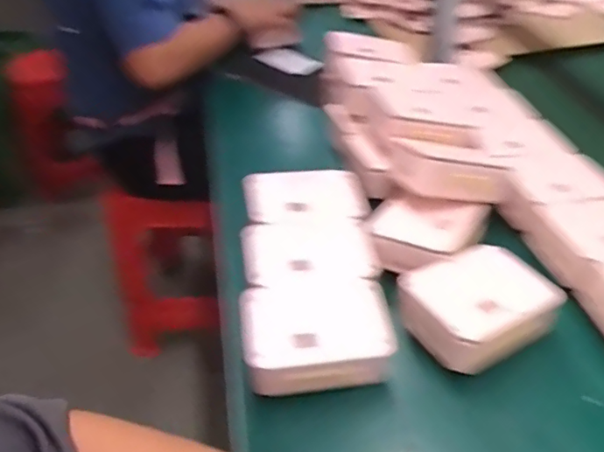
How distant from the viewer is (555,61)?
105.8cm

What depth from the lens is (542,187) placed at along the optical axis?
61.2 centimetres

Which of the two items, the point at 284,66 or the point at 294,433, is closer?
the point at 294,433

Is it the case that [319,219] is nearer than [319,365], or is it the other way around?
[319,365]

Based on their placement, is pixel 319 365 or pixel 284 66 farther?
pixel 284 66

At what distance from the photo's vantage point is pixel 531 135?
0.736 metres

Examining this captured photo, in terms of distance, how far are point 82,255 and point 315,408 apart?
1.591 meters

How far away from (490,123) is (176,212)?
746 millimetres

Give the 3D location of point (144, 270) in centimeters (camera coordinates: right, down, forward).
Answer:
(-51.6, 14.9, 184.8)

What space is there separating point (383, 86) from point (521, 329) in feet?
1.250

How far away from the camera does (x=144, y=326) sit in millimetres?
1548

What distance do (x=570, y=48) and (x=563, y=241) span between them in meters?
0.683

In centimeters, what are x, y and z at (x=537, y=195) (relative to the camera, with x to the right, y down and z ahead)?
(27.2, -3.5, 60.8)

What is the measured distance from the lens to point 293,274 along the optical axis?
0.568m

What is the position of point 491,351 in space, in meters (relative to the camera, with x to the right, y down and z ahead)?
(0.174, 0.115, 0.484)

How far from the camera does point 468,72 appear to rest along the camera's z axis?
864 millimetres

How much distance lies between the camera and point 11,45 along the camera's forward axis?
2.322 m

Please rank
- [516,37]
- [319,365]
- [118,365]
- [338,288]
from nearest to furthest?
[319,365] < [338,288] < [516,37] < [118,365]

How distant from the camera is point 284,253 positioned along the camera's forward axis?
0.585 metres

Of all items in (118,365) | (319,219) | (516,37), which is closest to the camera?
(319,219)

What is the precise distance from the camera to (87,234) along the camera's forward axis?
1.895 meters

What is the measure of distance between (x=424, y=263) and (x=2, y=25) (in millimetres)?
2118

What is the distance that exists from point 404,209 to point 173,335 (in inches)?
43.33
